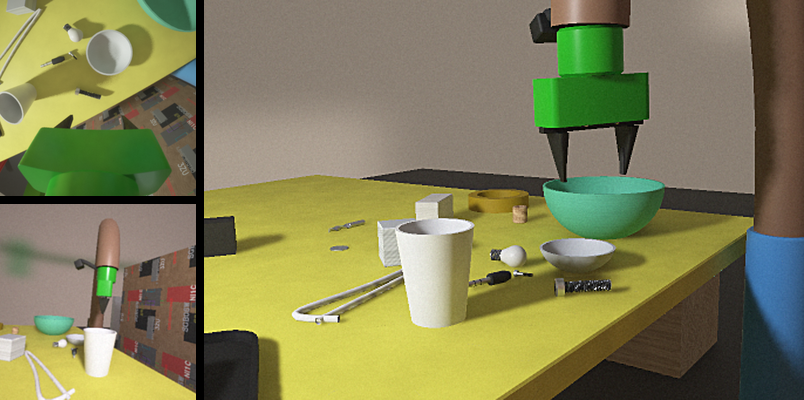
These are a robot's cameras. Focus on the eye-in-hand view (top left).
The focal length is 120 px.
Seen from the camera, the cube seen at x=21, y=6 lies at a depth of 6 inches.
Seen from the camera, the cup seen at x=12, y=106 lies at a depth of 9 inches.
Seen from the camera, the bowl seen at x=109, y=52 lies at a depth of 9 inches.
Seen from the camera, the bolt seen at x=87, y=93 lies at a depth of 10 inches.
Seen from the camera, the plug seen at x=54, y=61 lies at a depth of 9 inches.
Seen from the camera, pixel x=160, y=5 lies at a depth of 8 inches.
